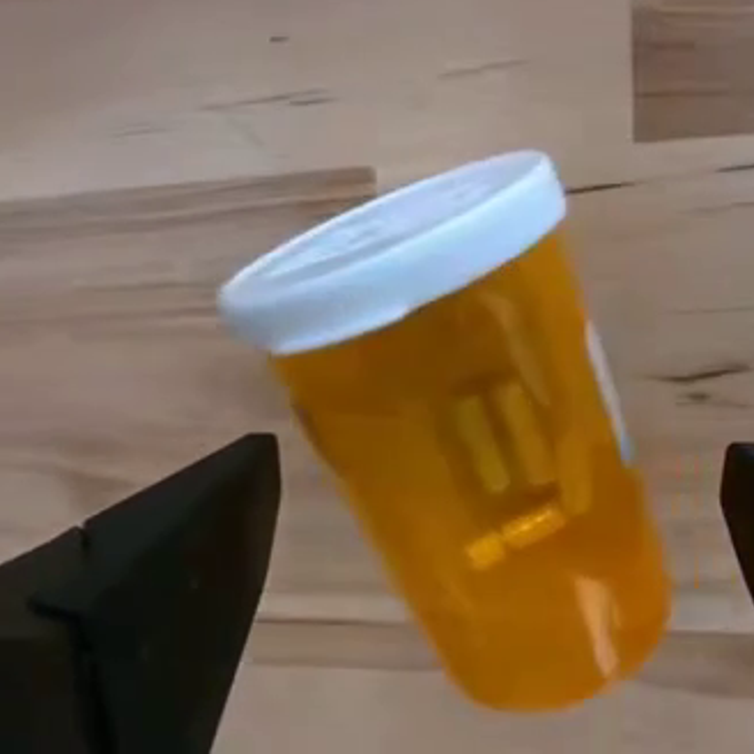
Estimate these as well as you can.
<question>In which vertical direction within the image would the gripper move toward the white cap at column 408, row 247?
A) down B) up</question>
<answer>B</answer>
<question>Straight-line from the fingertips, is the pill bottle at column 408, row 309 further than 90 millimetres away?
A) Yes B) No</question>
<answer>B</answer>
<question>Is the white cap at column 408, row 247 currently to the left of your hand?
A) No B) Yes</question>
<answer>B</answer>
